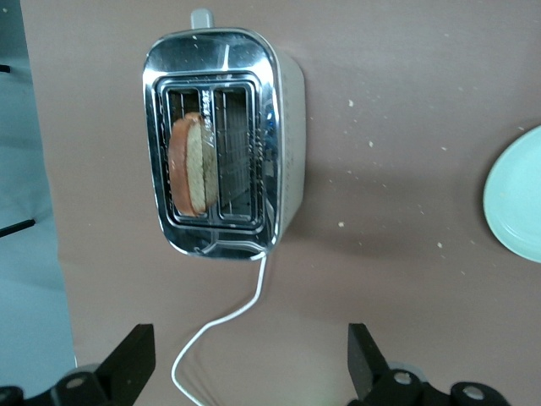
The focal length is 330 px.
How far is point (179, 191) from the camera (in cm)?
32.6
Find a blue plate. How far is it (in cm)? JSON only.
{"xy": [511, 199], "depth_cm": 44.8}
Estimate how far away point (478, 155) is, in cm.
45.0
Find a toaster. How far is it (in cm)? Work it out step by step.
Location: (224, 75)
Edge pixels: (221, 28), (230, 258)
Size in pixels = √((230 − 221)² + (258 − 28)²) = 230 px
Actual size ≈ 24.1 cm
Distance from the camera = focal length × actual size / size in pixels = 330 × 24.1 / 230 = 34.6 cm
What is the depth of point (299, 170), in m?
0.448
